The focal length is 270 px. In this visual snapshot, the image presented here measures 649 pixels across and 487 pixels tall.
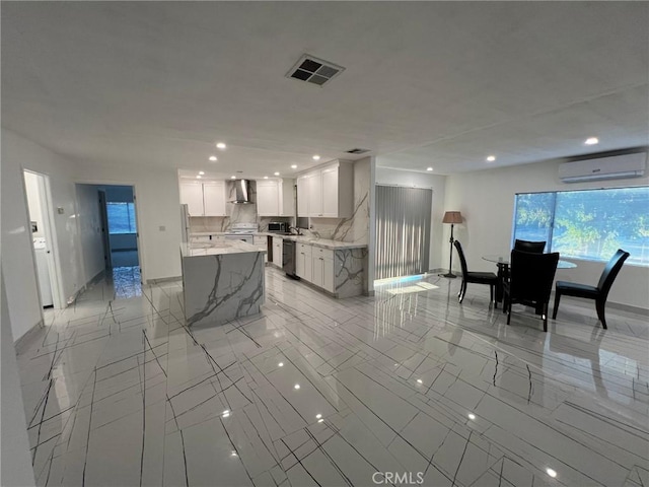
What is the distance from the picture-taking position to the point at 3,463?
2.57 feet

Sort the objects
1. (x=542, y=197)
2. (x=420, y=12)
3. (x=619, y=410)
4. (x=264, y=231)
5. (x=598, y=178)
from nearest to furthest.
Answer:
(x=420, y=12) → (x=619, y=410) → (x=598, y=178) → (x=542, y=197) → (x=264, y=231)

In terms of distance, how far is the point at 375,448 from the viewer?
1.73 meters

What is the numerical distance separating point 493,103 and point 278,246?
5.26 meters

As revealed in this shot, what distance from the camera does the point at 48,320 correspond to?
3.77 metres

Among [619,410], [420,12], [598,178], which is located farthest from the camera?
[598,178]

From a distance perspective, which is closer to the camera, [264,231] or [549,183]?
[549,183]

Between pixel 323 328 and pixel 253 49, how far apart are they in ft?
9.82

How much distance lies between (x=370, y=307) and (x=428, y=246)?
133 inches

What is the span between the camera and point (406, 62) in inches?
68.1

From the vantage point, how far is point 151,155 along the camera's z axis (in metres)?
4.47

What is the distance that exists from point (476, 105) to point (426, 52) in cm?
107

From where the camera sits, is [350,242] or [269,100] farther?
[350,242]

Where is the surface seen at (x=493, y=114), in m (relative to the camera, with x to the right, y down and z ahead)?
(1.63, -1.25, 2.60)

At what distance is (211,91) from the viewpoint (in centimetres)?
214

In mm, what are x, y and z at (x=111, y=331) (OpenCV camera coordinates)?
(-2709, 1113, 3412)

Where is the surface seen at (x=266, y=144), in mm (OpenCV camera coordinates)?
(-808, -1370, 3727)

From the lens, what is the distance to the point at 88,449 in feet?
5.65

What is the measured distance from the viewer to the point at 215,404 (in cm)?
212

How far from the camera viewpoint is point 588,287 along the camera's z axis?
12.6 feet

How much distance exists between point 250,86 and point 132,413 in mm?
2635

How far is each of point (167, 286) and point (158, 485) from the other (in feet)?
15.1

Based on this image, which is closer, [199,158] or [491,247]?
[199,158]
